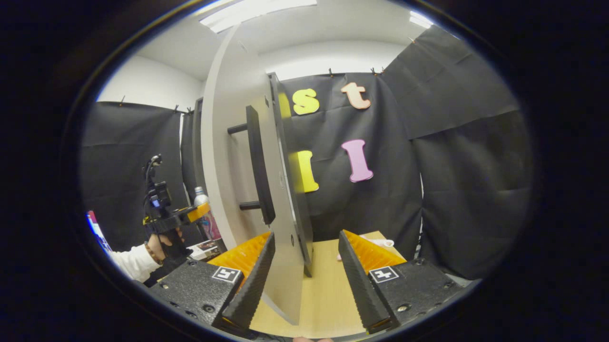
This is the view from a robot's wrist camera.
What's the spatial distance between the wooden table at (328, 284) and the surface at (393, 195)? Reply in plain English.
The wooden table at (328, 284) and the surface at (393, 195) sit about 0.792 meters from each other.
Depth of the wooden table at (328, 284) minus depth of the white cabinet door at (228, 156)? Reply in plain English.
The wooden table at (328, 284) sits deeper in the scene than the white cabinet door at (228, 156), by 0.322 meters.
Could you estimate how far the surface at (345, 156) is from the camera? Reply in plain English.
The range from the camera to the surface at (345, 156) is 0.997 meters.
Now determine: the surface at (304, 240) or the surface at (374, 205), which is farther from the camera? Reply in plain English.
Between the surface at (374, 205) and the surface at (304, 240), the one that lies farther from the camera is the surface at (374, 205).
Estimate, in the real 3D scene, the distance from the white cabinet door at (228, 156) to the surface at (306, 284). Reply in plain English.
Measured point to point, the white cabinet door at (228, 156) and the surface at (306, 284) are 0.657 meters apart.
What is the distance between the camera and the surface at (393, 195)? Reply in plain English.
The surface at (393, 195) has a depth from the camera of 0.946 meters.
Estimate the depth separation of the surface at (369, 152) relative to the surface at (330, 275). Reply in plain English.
From the camera, the surface at (369, 152) is more distant than the surface at (330, 275) by 0.426 meters.
